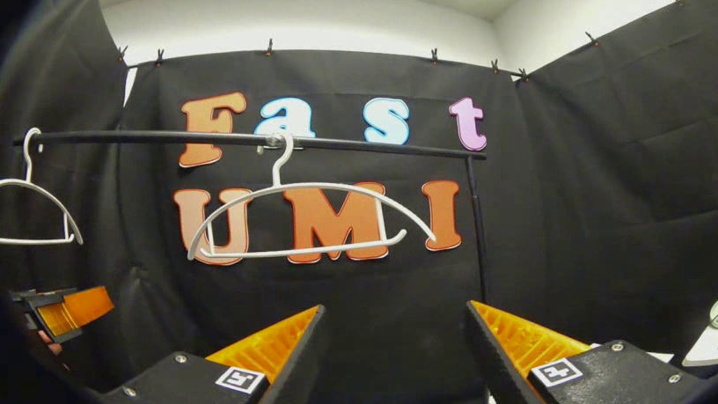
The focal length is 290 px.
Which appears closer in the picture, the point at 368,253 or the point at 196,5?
the point at 368,253

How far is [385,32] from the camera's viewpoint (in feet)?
5.541

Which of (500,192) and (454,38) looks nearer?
(500,192)

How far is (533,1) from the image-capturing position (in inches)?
52.60

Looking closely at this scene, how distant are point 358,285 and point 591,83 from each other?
1.479m

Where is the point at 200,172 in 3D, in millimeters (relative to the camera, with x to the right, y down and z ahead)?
(-600, -113, 935)

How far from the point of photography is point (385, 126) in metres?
1.113

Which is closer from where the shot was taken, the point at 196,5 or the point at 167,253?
the point at 167,253

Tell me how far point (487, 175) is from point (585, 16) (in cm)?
147.6

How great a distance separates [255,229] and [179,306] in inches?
19.82

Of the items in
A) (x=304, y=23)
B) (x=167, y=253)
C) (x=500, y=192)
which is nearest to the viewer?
(x=167, y=253)

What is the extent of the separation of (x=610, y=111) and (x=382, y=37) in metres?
1.571

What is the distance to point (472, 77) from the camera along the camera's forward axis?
1251 millimetres

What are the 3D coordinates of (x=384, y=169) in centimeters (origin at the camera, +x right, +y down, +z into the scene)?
(9.8, -14.4, 109.4)

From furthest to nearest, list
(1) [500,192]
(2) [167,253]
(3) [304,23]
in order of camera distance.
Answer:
(3) [304,23]
(1) [500,192]
(2) [167,253]

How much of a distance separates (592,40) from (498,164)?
37.64 inches

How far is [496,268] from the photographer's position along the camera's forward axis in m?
1.133

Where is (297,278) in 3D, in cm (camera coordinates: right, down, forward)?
(-21.7, 30.4, 93.8)

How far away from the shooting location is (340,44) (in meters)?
1.596

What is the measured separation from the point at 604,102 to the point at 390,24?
161.4 centimetres

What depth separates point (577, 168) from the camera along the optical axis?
104.4 centimetres

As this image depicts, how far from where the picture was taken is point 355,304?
941mm

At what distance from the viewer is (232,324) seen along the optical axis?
88.5 centimetres
